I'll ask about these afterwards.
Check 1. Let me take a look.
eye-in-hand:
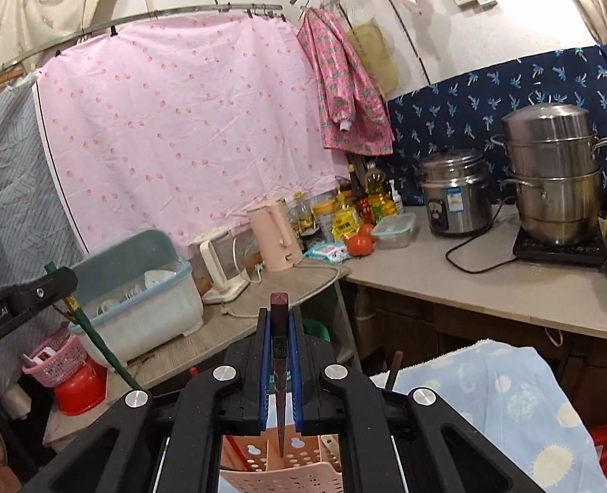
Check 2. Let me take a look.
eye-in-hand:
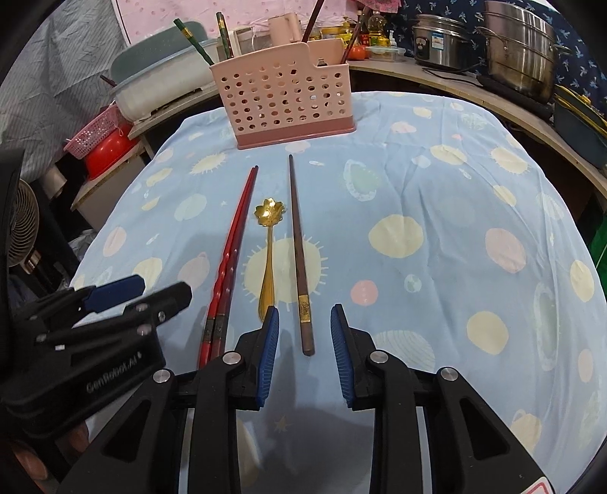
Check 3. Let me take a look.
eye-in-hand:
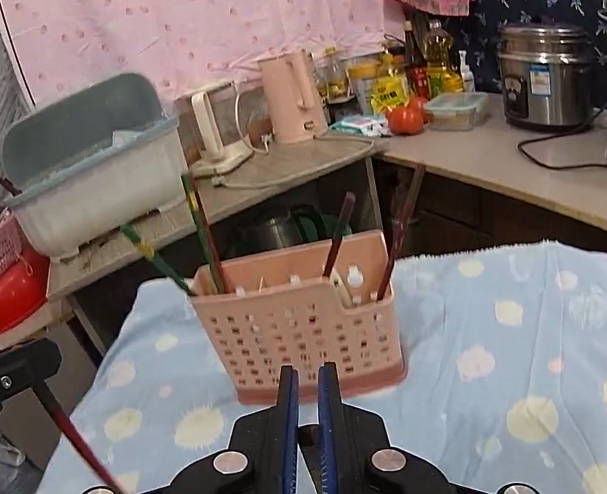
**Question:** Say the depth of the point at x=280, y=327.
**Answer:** 37.9 cm

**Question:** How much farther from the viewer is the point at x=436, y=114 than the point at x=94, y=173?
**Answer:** 24.0 cm

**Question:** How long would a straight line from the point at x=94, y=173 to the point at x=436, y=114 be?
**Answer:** 80.4 cm

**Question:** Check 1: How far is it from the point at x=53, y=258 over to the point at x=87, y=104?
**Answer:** 54.6 cm

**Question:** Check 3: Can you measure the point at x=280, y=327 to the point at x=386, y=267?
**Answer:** 11.3 cm

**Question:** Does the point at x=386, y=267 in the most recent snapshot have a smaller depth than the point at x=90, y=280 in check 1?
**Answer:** Yes

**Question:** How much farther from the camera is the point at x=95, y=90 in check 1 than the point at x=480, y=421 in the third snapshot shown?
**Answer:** 34.3 cm

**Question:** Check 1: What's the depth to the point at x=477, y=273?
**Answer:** 62.8 cm

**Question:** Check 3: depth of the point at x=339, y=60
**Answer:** 125.6 cm

